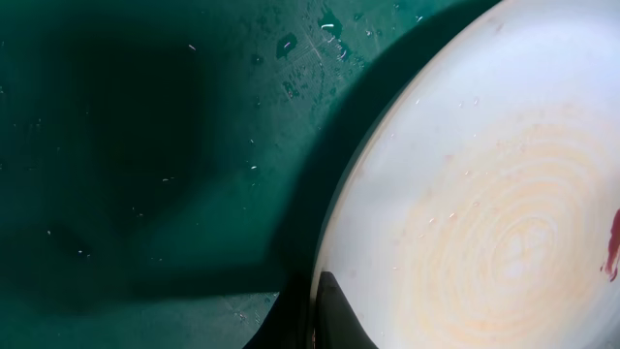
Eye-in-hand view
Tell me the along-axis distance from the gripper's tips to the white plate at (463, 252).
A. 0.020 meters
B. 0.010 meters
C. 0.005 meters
A
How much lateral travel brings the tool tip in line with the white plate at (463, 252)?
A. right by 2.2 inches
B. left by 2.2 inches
A
